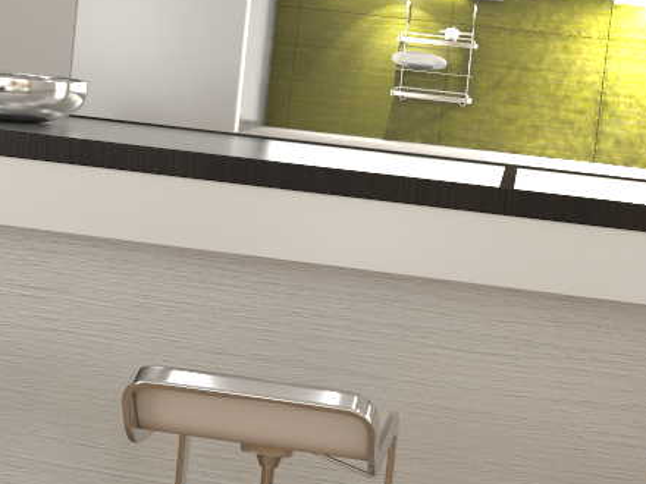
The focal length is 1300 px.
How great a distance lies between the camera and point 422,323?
2818 millimetres

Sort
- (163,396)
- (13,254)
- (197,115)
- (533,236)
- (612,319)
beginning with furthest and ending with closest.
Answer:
(197,115)
(13,254)
(612,319)
(533,236)
(163,396)

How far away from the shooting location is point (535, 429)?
2.81 m

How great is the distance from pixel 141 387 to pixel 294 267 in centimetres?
86

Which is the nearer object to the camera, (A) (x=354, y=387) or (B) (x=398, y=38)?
(A) (x=354, y=387)

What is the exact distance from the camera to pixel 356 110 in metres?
4.40

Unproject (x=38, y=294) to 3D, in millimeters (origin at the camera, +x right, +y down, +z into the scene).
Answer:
(-631, 114, 2951)

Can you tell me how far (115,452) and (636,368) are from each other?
3.81 ft

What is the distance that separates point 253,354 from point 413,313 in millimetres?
365

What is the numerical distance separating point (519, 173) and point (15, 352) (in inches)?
47.5

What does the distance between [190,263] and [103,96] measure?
52.2 inches

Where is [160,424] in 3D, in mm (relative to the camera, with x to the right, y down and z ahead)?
(-256, 288, 2110)

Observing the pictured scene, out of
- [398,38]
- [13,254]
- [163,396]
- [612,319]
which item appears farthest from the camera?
[398,38]

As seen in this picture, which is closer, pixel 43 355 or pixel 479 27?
pixel 43 355

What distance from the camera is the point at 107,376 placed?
2.95 meters

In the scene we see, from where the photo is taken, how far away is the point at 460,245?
8.46 feet

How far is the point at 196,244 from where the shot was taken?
8.74 feet

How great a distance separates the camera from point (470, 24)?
4302 millimetres

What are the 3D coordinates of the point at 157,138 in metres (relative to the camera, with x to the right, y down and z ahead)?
(-0.37, -0.23, 2.93)

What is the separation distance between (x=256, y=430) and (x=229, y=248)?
651 mm

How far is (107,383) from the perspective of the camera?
2.95 m

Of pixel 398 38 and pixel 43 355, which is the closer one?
pixel 43 355

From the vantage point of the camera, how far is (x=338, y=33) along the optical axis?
4.38 metres
